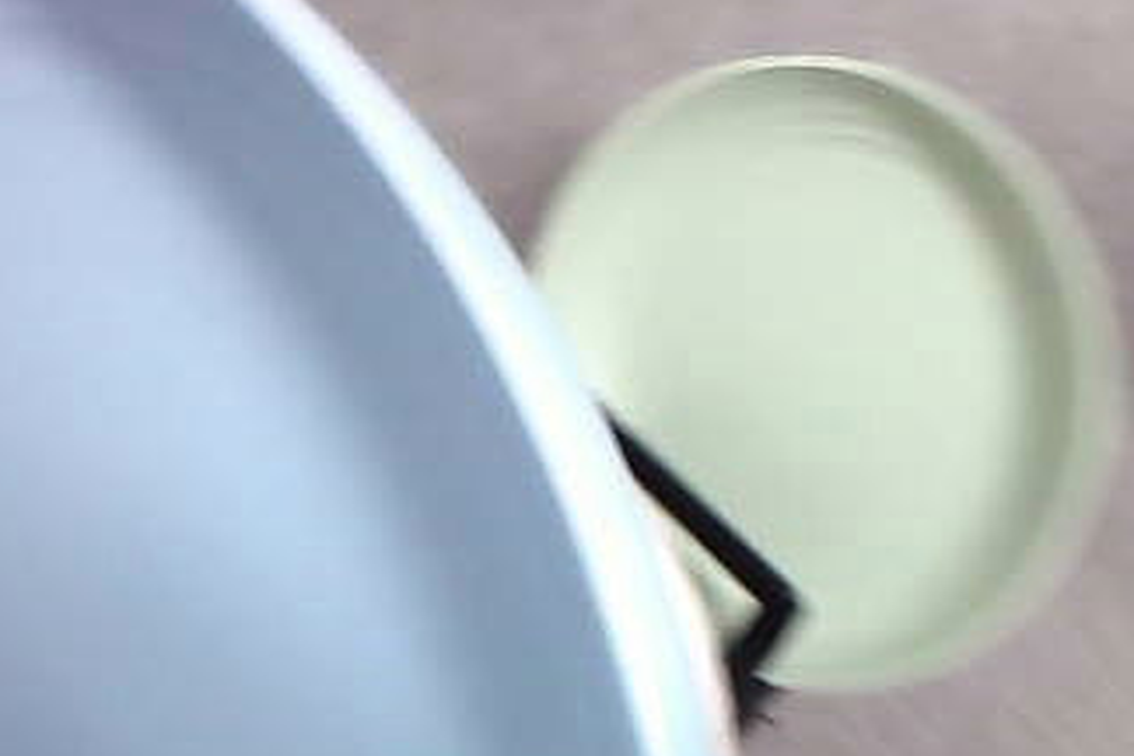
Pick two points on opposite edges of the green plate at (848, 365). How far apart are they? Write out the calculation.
Actual span ~ 19.3 cm
Opposite edges: (707, 70), (1013, 629)
Span in pixels = sqrt((1013 - 707)**2 + (629 - 70)**2) = 637 px
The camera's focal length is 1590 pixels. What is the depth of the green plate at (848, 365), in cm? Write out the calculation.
Depth = focal length * actual span / span in pixels = 1590 * 19.3 / 637 = 48.2 cm
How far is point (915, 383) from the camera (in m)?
0.507
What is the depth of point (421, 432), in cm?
13.8
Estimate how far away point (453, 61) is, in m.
0.667
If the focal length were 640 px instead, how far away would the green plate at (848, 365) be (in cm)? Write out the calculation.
Depth = focal length * actual span / span in pixels = 640 * 19.3 / 637 = 19.4 cm
